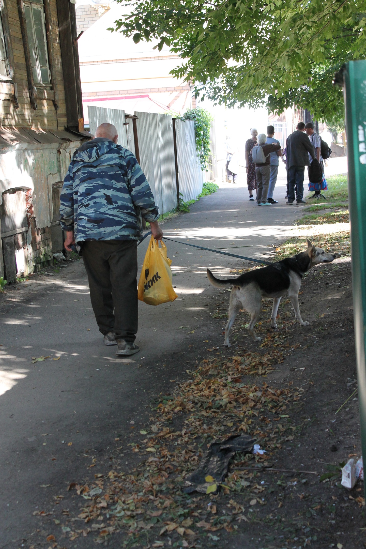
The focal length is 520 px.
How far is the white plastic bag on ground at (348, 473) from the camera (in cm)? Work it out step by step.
Edges: (351, 458), (349, 489)
True size ≈ 16.2 cm
Apparent size = √((351 − 349)² + (489 − 458)²) = 31 px
Distance = focal length × true size / apparent size = 520 × 16.2 / 31 = 271.7 cm
